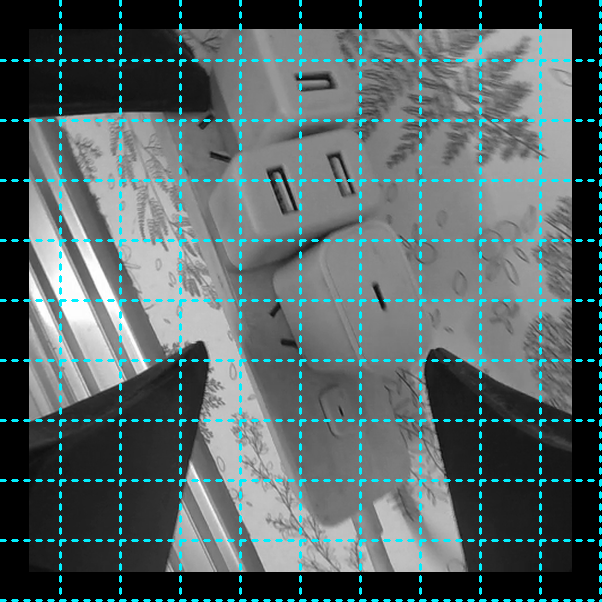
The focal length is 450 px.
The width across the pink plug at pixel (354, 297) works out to 1.7 in.
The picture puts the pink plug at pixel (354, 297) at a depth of 4.7 in.
